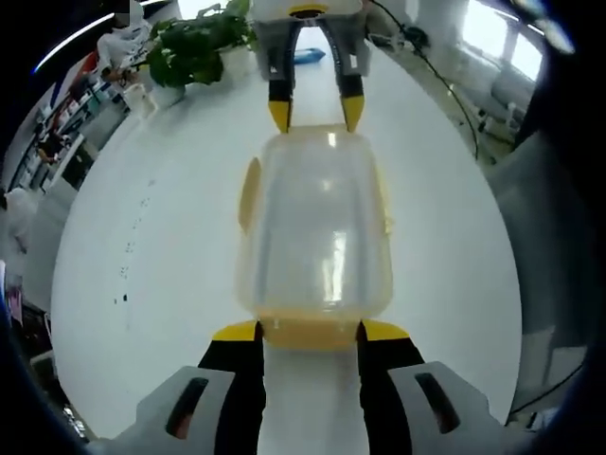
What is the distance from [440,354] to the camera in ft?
0.49

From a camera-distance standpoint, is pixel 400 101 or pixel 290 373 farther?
pixel 400 101

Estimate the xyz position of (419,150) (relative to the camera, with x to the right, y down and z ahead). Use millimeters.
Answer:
(181, -125, 273)

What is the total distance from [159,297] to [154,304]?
0.01 m

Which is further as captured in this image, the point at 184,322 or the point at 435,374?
the point at 184,322

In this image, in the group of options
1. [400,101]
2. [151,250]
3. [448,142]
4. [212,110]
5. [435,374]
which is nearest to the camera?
[435,374]

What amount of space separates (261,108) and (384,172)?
0.904ft

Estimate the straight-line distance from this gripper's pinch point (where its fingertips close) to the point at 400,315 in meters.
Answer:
0.12

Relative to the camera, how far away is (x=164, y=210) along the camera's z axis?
25.2cm

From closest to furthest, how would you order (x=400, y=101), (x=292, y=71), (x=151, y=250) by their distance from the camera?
1. (x=292, y=71)
2. (x=151, y=250)
3. (x=400, y=101)

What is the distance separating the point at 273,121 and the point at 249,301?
296 millimetres

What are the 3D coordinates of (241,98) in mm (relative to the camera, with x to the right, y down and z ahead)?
(-157, -304, 382)

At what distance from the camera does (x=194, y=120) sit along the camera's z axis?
1.187 feet

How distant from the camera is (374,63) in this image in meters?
0.47

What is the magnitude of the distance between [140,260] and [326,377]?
0.29 m

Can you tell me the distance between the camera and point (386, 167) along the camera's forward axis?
25.8 centimetres

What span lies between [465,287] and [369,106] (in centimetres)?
35.3

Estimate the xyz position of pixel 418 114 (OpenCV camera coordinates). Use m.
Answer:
(0.229, -0.235, 0.323)

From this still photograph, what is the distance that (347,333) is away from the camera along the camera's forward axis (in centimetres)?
10.6

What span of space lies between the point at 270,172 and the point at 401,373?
0.703 ft

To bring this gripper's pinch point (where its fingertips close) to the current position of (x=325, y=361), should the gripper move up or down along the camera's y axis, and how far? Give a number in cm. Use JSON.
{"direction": "down", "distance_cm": 7.7}

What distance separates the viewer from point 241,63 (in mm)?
365

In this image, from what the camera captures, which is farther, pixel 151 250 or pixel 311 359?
pixel 151 250

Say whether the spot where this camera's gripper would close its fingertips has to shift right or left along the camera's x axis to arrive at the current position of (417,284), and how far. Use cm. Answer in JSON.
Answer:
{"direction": "right", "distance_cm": 11.9}

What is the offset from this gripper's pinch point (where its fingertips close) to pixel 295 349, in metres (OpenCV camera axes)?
(-0.010, 0.066, 0.043)

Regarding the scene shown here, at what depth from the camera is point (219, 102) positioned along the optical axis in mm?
387

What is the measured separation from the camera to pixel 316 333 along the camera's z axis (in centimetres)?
10.9
